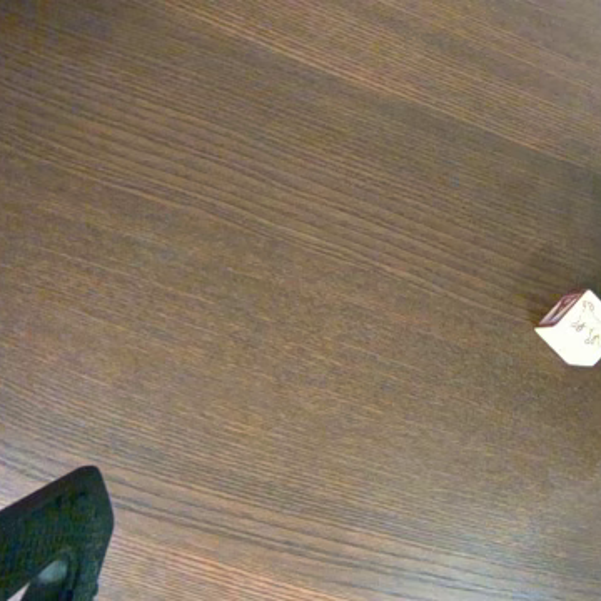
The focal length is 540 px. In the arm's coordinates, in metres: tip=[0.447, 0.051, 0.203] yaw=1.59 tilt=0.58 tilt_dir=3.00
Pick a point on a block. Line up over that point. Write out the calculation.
Block: at (581, 328)
Where the gripper would land: (336, 405)
Error right in the image ≈ 0.130 m
Error up in the image ≈ 0.045 m
Image right, in the arm's axes = (cos(yaw), sin(yaw)) = (cos(1.59), sin(1.59)) = (-0.019, 1.000)
Image up, in the arm's axes = (-sin(yaw), cos(yaw)) = (-1.000, -0.019)
Move = error right · image right + error up · image up = 0.130 · (-0.019, 1.000) + 0.045 · (-1.000, -0.019) = (-0.047, 0.129) m
New position = tip + move = (0.447, 0.051) + (-0.047, 0.129) = (0.400, 0.180) m
Length of the move = √((-0.047)² + 0.129²) = 0.137 m
Already lined up (within 0.02 m)? 0.137 ≥ 0.02, so no
